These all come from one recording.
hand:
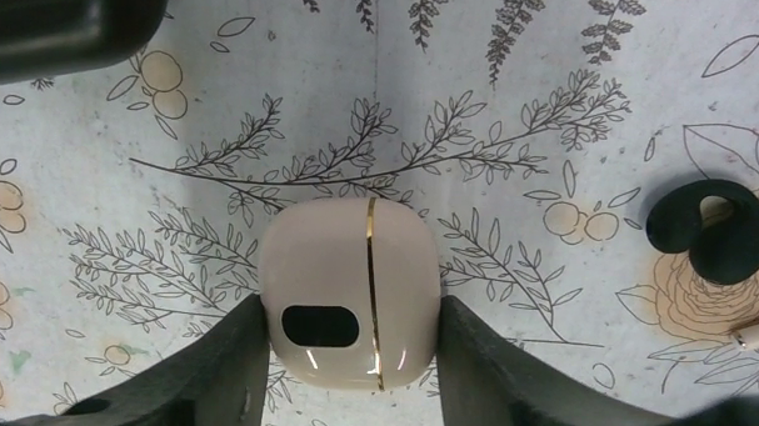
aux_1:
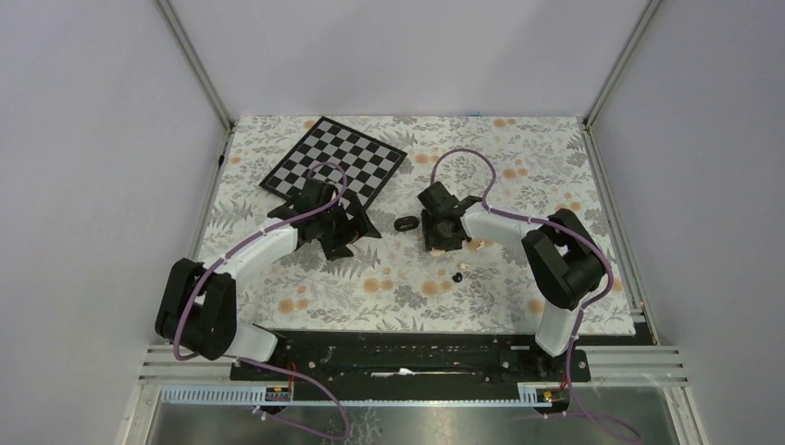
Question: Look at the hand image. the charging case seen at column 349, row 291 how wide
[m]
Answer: approx. 0.043 m

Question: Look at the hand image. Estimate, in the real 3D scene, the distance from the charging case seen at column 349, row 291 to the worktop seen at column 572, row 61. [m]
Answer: approx. 0.072 m

